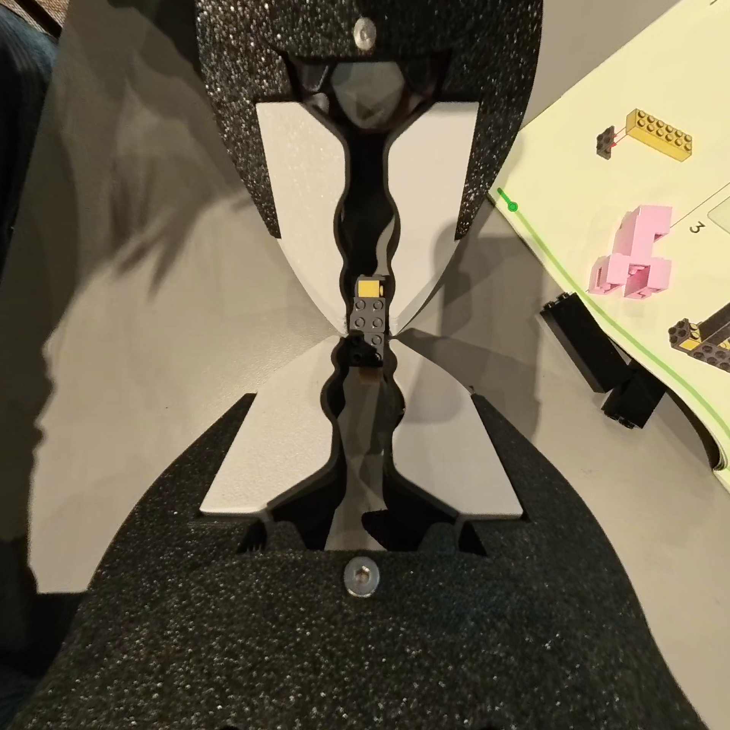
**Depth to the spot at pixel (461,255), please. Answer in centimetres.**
That's 15.9 centimetres.

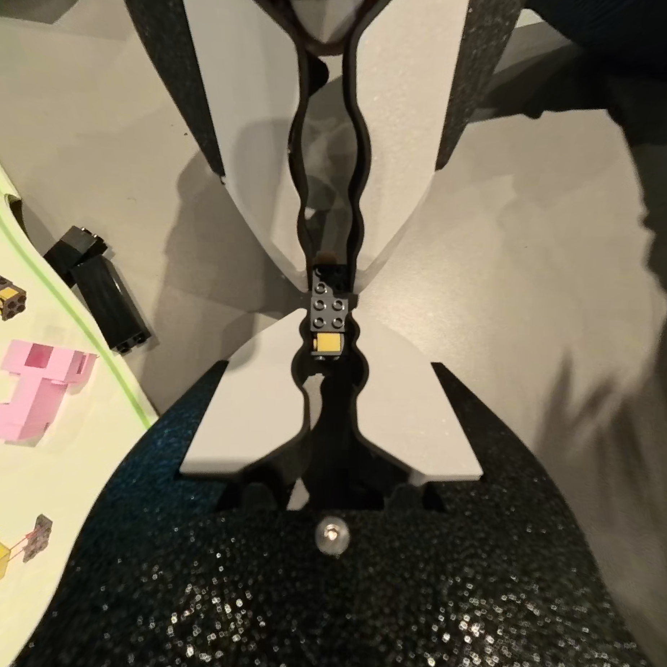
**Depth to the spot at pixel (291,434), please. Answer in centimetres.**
That's 7.1 centimetres.

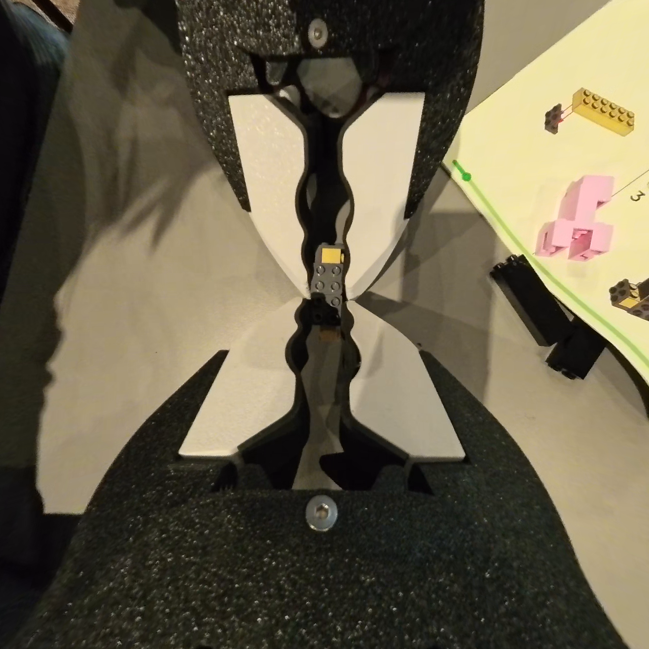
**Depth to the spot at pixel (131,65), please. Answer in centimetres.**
That's 17.3 centimetres.

